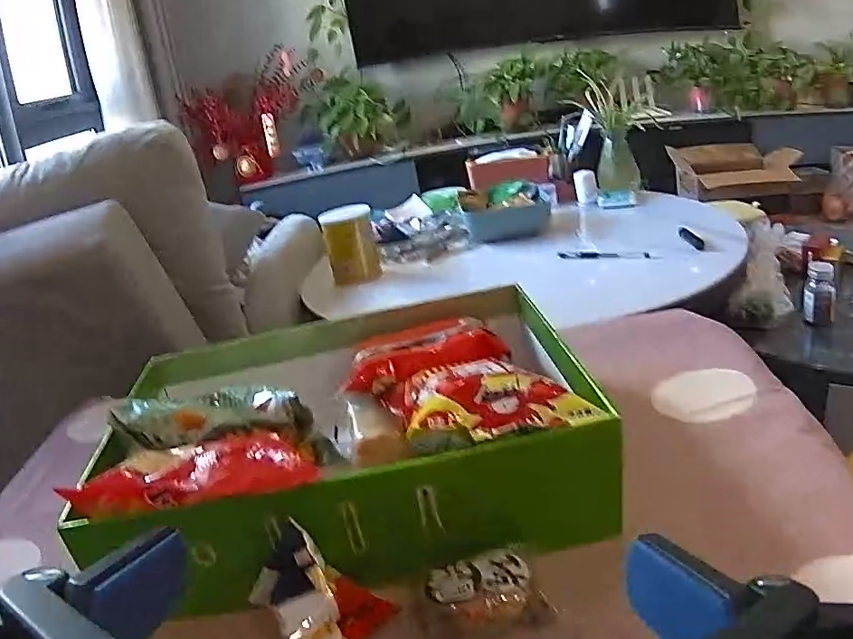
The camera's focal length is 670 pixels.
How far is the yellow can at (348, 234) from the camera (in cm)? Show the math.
True span ≈ 12.2 cm
Edge pixels: (342, 207), (361, 282)
Span in the image = √((361 - 342)² + (282 - 207)²) = 77 px
Distance from the camera = focal length · true span / span in the image = 670 · 12.2 / 77 = 106.2 cm
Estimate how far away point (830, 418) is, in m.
0.735
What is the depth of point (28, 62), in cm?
177.3
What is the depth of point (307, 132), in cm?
239.2
